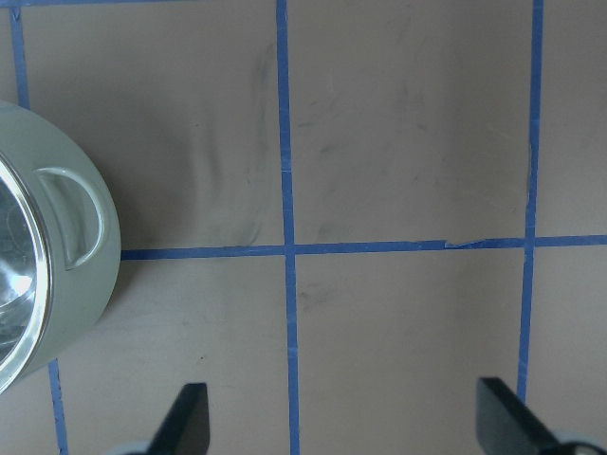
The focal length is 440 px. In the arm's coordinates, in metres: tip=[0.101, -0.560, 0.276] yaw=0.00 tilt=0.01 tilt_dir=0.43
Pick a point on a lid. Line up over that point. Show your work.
Lid: at (24, 269)
Spot straight below the gripper: (317, 262)
Offset right in the picture ≈ -0.260 m
Offset up in the picture ≈ 0.006 m
Picture right, in the arm's axes = (cos(yaw), sin(yaw)) = (cos(0.00), sin(0.00)) = (1.000, 0.000)
Picture up, in the arm's axes = (-sin(yaw), cos(yaw)) = (0.000, 1.000)
Move = offset right * picture right + offset up * picture up = -0.260 * (1.000, 0.000) + 0.006 * (0.000, 1.000) = (-0.260, 0.006) m
Goal = tip + move = (0.101, -0.560) + (-0.260, 0.006) = (-0.159, -0.554) m
Length of the move = sqrt((-0.260)^2 + 0.006^2) = 0.260 m
Lined up already (within 0.02 m)? 0.260 >= 0.02, so no
